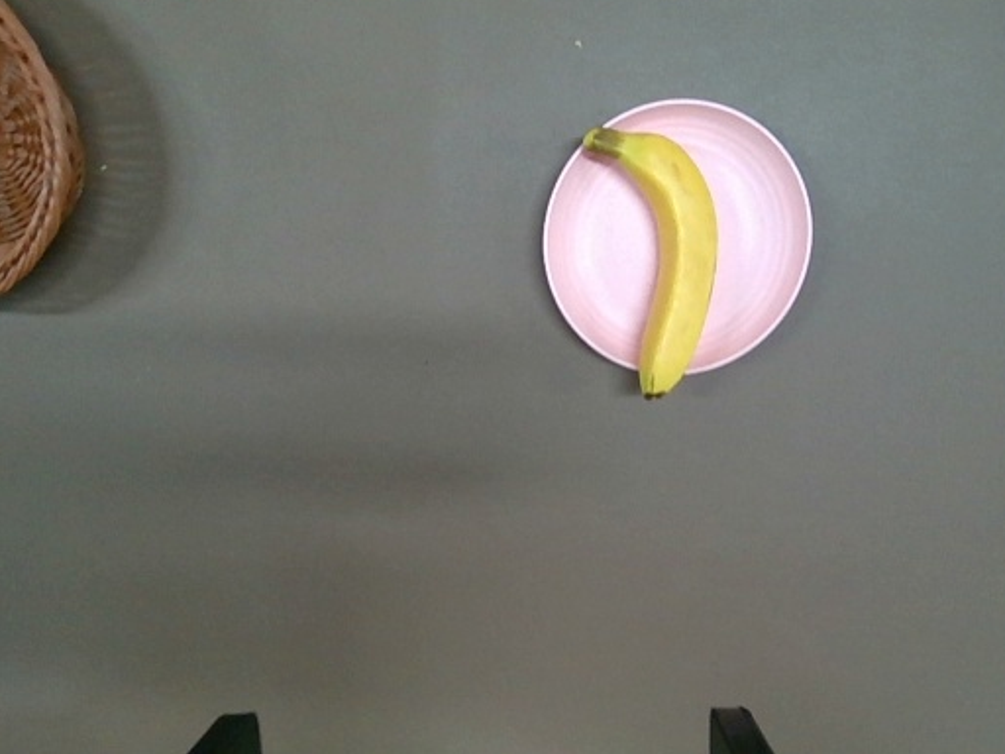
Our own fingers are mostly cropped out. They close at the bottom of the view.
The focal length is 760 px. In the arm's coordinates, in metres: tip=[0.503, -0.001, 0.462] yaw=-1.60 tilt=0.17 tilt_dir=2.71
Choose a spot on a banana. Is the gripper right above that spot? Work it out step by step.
Banana: pixel (686, 256)
Going straight down, the gripper lands at: (553, 365)
Offset right in the picture ≈ 0.097 m
Offset up in the picture ≈ 0.086 m
Picture right, in the arm's axes = (cos(yaw), sin(yaw)) = (cos(-1.60), sin(-1.60)) = (-0.029, -1.000)
Picture up, in the arm's axes = (-sin(yaw), cos(yaw)) = (1.000, -0.029)
Move = offset right × picture right + offset up × picture up = 0.097 × (-0.029, -1.000) + 0.086 × (1.000, -0.029) = (0.083, -0.099) m
Goal = tip + move = (0.503, -0.001) + (0.083, -0.099) = (0.586, -0.100) m
Length of the move = √(0.083² + (-0.099)²) = 0.129 m
Lined up (within 0.02 m)? 0.129 ≥ 0.02, so no
